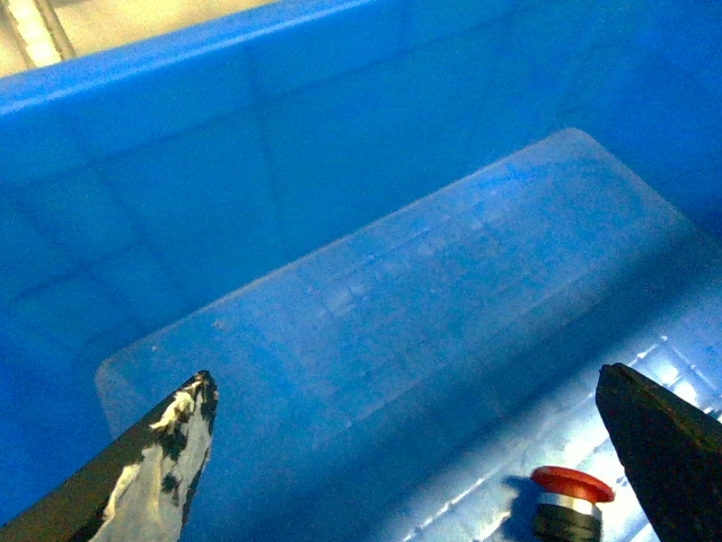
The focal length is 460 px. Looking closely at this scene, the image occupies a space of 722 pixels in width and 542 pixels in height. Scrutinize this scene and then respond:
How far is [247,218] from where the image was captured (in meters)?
0.25

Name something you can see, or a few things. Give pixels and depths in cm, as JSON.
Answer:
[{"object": "red button", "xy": [572, 499], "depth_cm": 22.7}, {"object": "blue box", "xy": [283, 136], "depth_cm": 21.2}]

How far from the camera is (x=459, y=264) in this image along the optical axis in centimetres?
32.4

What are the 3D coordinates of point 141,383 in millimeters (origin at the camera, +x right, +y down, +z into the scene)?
(-133, 58, 266)

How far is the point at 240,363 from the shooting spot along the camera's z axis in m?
0.28

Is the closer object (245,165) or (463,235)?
(245,165)

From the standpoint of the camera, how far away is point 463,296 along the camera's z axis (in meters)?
0.31

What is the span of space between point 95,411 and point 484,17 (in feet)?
0.96

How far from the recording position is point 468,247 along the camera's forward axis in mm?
331

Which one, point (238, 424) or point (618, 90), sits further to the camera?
point (618, 90)

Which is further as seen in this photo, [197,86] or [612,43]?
[612,43]

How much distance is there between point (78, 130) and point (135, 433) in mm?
128

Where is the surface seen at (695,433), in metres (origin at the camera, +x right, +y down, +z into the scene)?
(0.054, 0.025, 0.076)

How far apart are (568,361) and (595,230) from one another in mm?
114

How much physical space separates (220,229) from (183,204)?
34 millimetres

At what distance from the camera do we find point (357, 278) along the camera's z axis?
31.2cm

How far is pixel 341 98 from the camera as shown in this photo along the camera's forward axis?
0.704 ft

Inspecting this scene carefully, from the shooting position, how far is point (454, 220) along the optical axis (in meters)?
0.34
